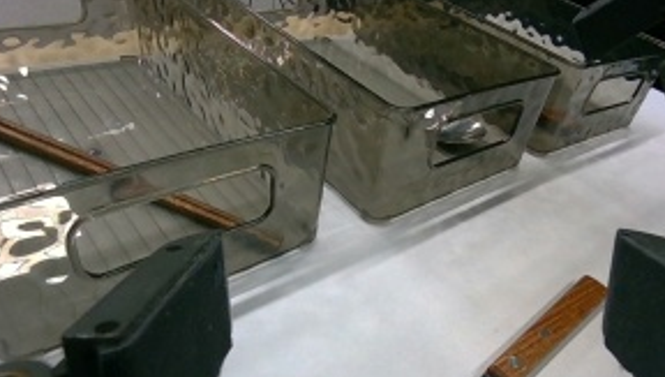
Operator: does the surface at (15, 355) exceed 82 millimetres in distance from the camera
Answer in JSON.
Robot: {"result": true}
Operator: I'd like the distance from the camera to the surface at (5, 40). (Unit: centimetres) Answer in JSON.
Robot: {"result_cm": 37.4}
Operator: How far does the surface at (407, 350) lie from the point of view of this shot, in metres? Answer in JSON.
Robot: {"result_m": 0.223}
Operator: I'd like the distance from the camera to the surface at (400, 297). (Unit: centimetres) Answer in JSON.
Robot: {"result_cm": 24.9}
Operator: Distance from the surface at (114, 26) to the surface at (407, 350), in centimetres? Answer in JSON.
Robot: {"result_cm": 33.5}
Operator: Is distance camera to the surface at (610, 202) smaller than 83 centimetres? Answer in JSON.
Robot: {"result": true}
